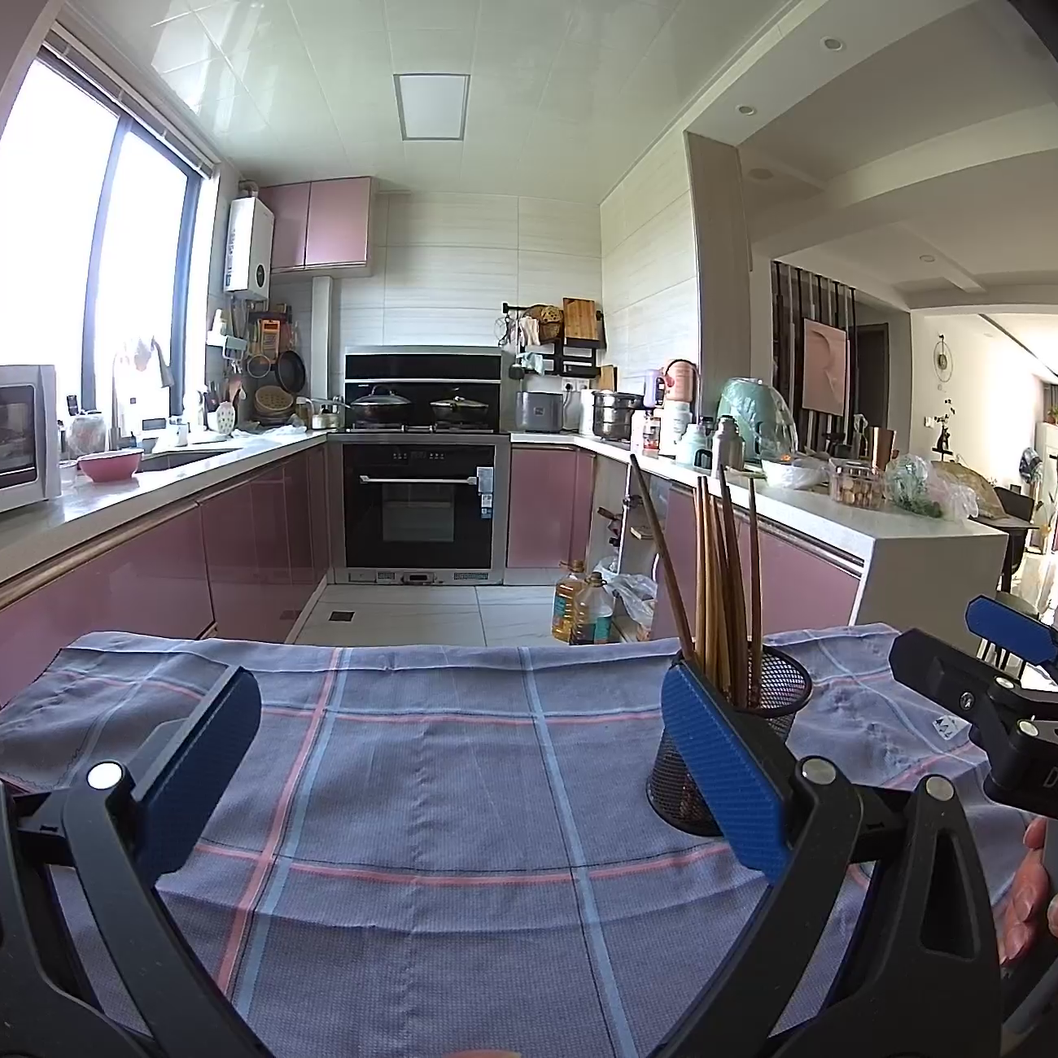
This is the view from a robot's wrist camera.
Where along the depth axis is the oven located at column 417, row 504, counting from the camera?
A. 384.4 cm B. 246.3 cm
B
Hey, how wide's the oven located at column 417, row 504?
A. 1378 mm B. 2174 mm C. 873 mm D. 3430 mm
C
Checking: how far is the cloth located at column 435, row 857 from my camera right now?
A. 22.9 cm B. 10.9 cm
A
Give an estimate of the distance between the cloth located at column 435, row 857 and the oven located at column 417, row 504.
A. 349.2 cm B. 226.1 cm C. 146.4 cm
B
